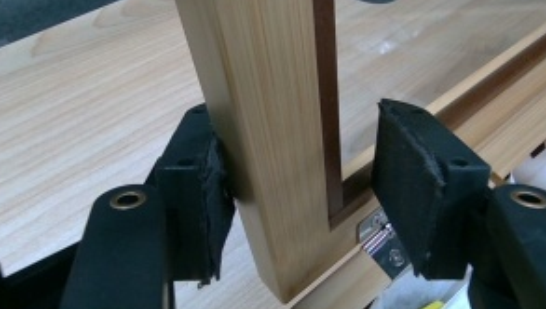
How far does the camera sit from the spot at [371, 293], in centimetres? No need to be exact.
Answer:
11 centimetres
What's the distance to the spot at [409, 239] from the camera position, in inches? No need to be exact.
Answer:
3 inches
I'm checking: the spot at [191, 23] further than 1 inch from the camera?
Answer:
Yes
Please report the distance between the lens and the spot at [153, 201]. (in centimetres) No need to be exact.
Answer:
7 centimetres
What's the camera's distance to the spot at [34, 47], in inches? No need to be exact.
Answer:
10 inches
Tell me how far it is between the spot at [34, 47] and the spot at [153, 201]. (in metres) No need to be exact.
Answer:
0.23 metres
